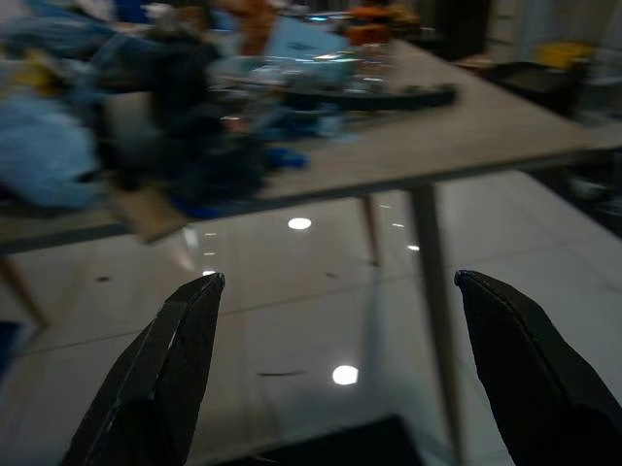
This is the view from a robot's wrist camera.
the point at (x=180, y=164) camera range (cm): 34.6
the point at (x=256, y=186) rearward offset from the point at (x=466, y=316) (cm): 26.4
the point at (x=332, y=92) camera depth (cm): 47.1
the point at (x=285, y=202) depth value (cm): 37.0
the point at (x=96, y=123) depth from viewpoint (cm): 36.5
distance from camera to the point at (x=483, y=373) (cm): 9.2
